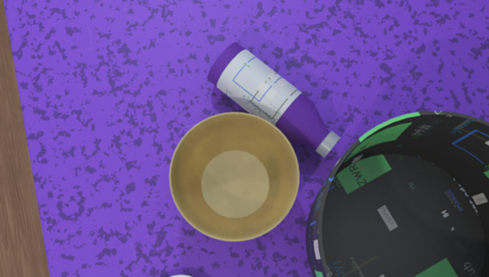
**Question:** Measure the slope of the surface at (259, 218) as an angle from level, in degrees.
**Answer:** 50

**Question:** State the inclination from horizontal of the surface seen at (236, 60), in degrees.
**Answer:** 7

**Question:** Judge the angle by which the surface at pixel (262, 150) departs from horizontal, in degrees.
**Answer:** 49

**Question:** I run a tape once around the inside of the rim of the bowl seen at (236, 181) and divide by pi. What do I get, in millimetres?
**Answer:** 136

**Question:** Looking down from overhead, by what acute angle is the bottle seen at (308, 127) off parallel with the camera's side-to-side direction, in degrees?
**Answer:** 39

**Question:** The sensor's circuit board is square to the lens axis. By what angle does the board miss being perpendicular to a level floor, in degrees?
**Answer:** 78

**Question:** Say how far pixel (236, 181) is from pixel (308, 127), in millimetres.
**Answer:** 107

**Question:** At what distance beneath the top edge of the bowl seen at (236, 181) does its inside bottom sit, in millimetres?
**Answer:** 68

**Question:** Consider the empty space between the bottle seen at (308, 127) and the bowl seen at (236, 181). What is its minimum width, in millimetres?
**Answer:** 11

